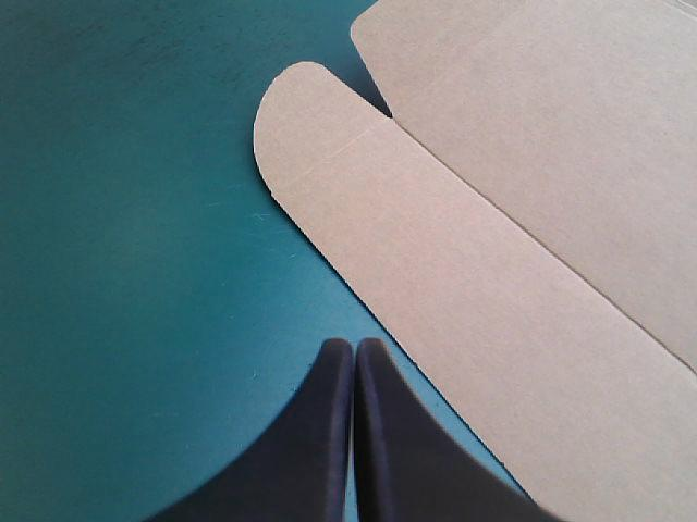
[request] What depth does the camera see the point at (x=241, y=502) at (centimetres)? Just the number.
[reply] 6.2
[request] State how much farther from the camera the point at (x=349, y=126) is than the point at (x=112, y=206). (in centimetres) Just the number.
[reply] 6.0
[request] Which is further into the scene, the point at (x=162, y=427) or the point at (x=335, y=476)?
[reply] point at (x=162, y=427)
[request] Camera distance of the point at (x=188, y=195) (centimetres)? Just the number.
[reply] 34.6
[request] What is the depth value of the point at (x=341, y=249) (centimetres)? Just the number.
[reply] 32.3
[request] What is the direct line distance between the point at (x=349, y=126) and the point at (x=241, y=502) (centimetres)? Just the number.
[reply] 35.2
